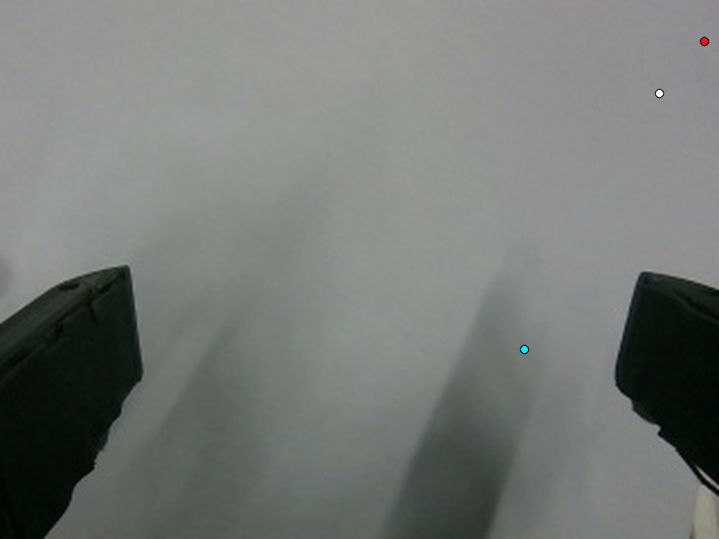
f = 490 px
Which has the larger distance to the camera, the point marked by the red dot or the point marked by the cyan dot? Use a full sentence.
In this photo, of the point marked by the red dot and the point marked by the cyan dot, the more distant one is the point marked by the red dot.
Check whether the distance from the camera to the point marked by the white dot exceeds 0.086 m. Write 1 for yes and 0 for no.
1
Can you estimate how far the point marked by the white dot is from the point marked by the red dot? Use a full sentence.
The real-world distance between the point marked by the red dot and the point marked by the white dot is approximately 0.041 m.
